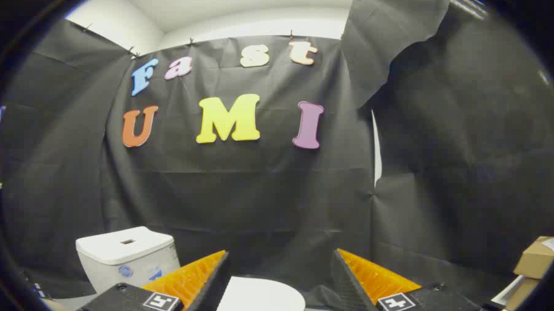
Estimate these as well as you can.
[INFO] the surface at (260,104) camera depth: 120.6 centimeters
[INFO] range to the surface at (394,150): 80.3 centimeters
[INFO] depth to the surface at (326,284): 93.9 centimeters
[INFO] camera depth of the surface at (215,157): 116.9 centimeters
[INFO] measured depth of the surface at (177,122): 119.4 centimeters
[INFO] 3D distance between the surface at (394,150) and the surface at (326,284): 98.1 centimeters
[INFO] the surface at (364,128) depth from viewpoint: 103.4 centimeters
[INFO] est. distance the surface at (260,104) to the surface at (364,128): 64.3 centimeters
